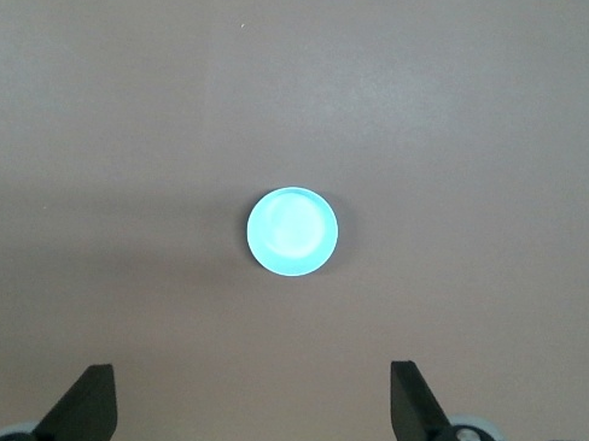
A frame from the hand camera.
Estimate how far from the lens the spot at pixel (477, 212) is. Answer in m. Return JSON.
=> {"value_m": 0.662}
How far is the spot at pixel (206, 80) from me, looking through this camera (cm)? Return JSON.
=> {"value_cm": 62.5}
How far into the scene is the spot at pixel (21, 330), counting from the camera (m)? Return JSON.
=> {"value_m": 0.685}
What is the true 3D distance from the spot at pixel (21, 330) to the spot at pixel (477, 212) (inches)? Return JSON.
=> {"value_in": 27.0}
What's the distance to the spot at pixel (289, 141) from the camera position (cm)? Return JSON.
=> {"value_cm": 64.1}
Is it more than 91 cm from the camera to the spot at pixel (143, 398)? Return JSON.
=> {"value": false}
